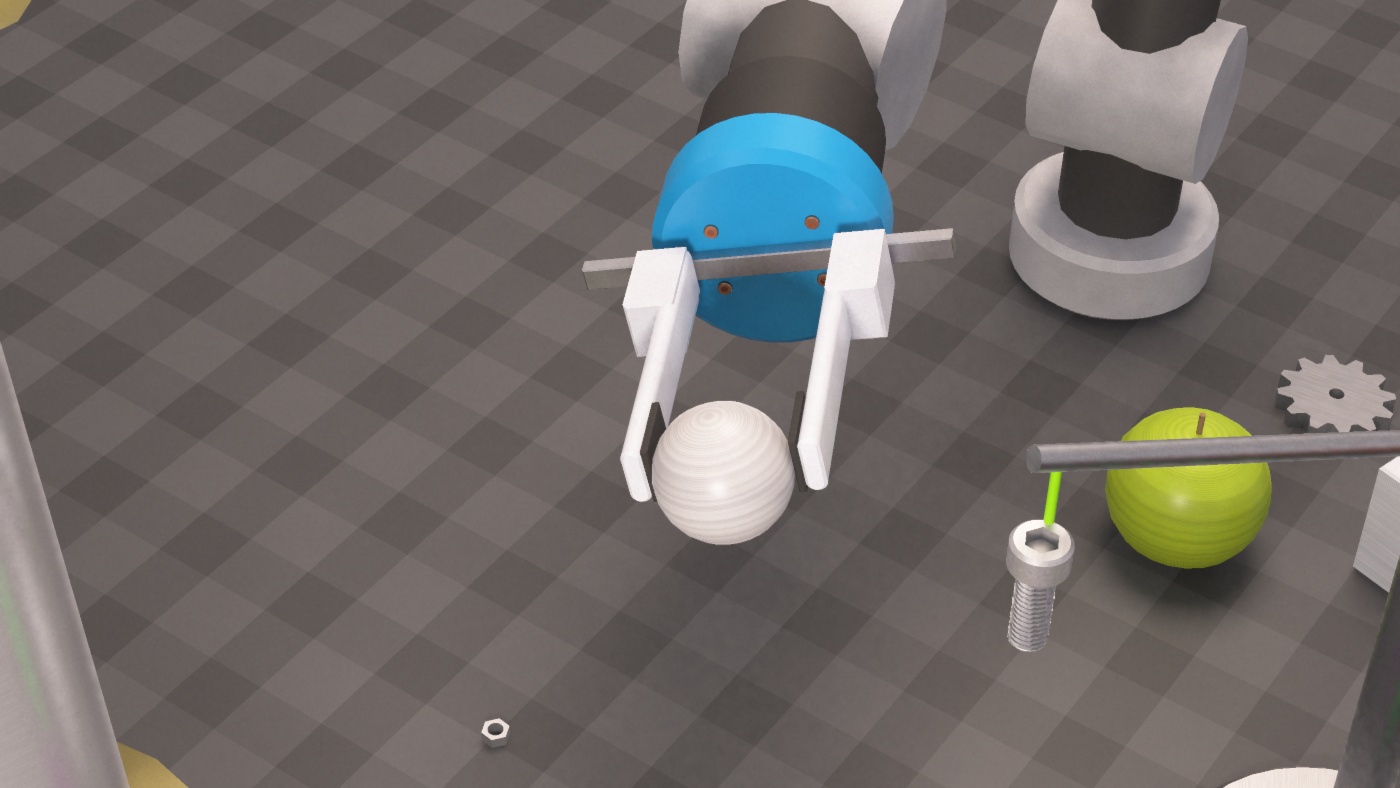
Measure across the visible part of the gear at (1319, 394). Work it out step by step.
Real span ≈ 4.9 cm
Opposite edges: (1276, 396), (1386, 391)
Span in pixels = sqrt((1386 - 1276)^2 + (396 - 391)^2) = 110 px
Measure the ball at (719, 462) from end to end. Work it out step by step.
Real span ≈ 4.2 cm
Opposite edges: (706, 403), (738, 542)
Span in pixels = sqrt((738 - 706)^2 + (542 - 403)^2) = 143 px
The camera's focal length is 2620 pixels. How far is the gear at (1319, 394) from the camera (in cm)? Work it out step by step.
Depth = focal length * real span / span in pixels = 2620 * 4.9 / 110 = 116.7 cm
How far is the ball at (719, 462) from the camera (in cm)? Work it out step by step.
Depth = focal length * real span / span in pixels = 2620 * 4.2 / 143 = 77.0 cm
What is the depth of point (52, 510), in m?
1.100
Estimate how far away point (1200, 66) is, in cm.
112.3
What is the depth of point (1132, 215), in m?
1.182
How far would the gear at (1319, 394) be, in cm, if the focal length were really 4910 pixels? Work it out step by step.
Depth = focal length * real span / span in pixels = 4910 * 4.9 / 110 = 218.7 cm
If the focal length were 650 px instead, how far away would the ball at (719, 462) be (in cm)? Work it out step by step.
Depth = focal length * real span / span in pixels = 650 * 4.2 / 143 = 19.1 cm
